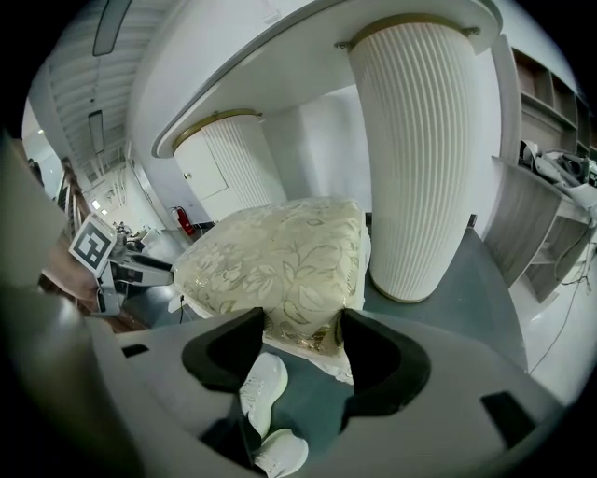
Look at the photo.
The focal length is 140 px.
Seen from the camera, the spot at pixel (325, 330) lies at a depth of 94 millimeters.
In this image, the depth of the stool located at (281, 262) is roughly 127 millimeters.
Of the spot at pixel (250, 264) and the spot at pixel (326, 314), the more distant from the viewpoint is the spot at pixel (250, 264).
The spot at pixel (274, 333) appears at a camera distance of 104 millimeters.
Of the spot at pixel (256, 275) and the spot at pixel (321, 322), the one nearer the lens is the spot at pixel (321, 322).
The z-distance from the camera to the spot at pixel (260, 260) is 136 millimeters.
